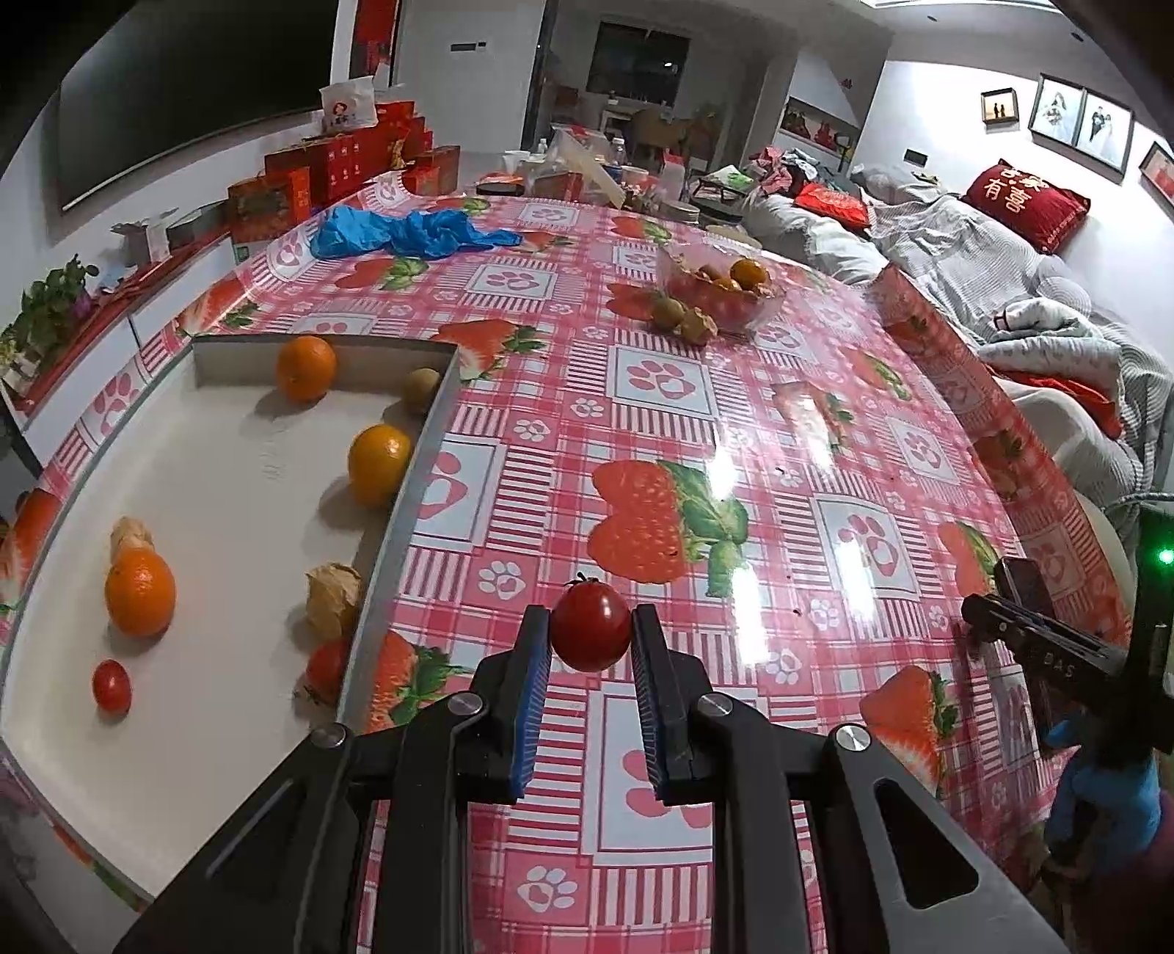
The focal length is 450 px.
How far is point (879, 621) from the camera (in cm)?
20.4
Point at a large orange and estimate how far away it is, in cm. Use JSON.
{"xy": [307, 362], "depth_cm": 20.9}
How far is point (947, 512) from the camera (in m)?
0.279
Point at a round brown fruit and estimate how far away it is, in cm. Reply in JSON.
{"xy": [422, 385], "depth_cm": 22.2}
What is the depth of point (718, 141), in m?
3.836
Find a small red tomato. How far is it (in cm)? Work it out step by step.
Position in the image: (588, 617)
Edges: (568, 665), (614, 590)
Span in the image = √((614 - 568)² + (665 - 590)²) = 88 px
Real span ≈ 2.3 cm
Distance = focal length × real span / span in the image = 450 × 2.3 / 88 = 11.8 cm
